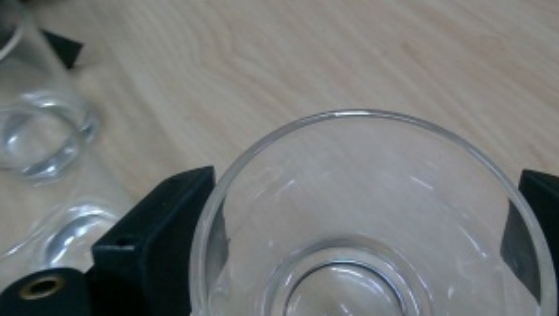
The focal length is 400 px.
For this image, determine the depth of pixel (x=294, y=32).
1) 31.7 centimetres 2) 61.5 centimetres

1)

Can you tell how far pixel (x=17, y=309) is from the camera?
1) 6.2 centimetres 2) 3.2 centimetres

1)

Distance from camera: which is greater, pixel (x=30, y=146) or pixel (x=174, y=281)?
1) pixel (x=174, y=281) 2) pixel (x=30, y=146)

2)

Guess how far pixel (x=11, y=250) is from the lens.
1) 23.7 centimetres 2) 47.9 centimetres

1)

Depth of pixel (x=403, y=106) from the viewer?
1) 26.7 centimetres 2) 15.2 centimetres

1)

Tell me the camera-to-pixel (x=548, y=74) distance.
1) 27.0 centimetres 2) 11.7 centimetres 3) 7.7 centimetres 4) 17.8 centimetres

1)

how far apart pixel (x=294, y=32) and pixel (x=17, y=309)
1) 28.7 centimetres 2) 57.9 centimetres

1)

